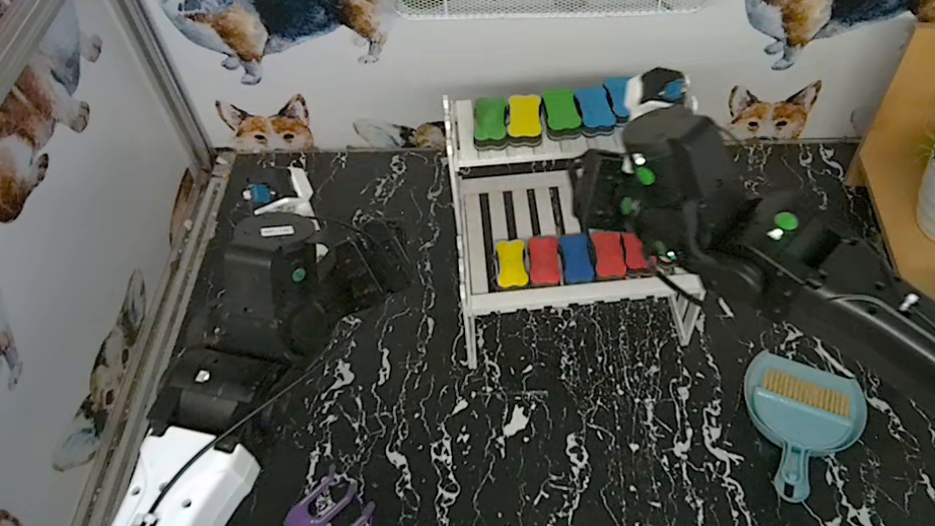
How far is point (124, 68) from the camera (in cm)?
106.7
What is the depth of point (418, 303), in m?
1.06
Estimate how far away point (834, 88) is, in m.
1.22
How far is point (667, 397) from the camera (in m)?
0.96
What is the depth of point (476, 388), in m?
0.97
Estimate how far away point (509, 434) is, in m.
0.93
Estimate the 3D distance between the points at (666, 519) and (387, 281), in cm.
44.7
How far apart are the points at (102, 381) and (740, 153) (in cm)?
99.7
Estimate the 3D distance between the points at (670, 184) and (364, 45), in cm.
71.2
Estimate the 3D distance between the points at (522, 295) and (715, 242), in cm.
38.5
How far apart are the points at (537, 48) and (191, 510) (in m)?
0.83
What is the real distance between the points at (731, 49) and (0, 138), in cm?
95.0
